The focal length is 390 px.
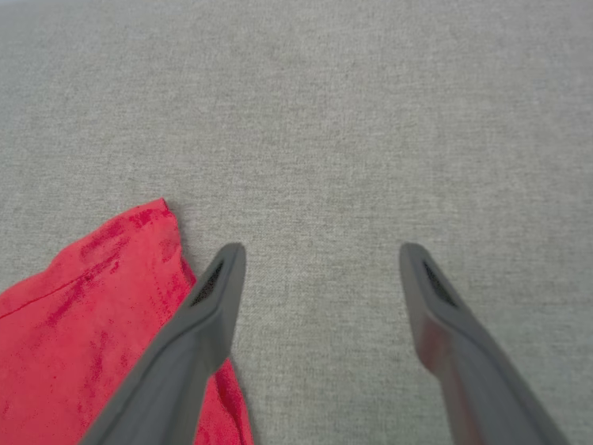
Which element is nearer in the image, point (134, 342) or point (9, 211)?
point (134, 342)

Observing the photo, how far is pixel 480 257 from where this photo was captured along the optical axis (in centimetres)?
15.4

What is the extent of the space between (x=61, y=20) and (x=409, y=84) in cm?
26.7

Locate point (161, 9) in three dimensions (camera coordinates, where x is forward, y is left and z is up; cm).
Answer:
(27.2, 9.4, 14.7)

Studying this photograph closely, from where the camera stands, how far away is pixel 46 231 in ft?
0.660

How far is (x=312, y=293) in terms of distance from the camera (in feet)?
0.527

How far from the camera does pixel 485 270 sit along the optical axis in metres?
0.152

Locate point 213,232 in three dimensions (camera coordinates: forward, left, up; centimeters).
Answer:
(18.1, 3.8, -0.4)

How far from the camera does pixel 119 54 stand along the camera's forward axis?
0.255 meters

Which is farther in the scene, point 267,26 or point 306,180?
point 267,26

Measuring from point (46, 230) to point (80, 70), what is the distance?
0.116 m

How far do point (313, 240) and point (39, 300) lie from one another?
132 millimetres

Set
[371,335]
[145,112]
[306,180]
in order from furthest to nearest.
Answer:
1. [145,112]
2. [306,180]
3. [371,335]

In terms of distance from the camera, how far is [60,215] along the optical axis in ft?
0.668

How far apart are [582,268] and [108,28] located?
0.315m

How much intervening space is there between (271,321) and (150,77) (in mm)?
169

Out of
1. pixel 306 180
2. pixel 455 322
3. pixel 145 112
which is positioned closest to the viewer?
pixel 455 322

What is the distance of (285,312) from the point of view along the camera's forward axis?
0.523ft

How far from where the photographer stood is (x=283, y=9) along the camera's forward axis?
243 mm

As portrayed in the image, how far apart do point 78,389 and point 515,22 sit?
28.0 cm

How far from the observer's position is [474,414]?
6.4 cm

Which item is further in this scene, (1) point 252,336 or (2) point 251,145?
(2) point 251,145

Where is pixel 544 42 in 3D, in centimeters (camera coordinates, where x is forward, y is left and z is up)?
(19.4, -12.9, 9.4)
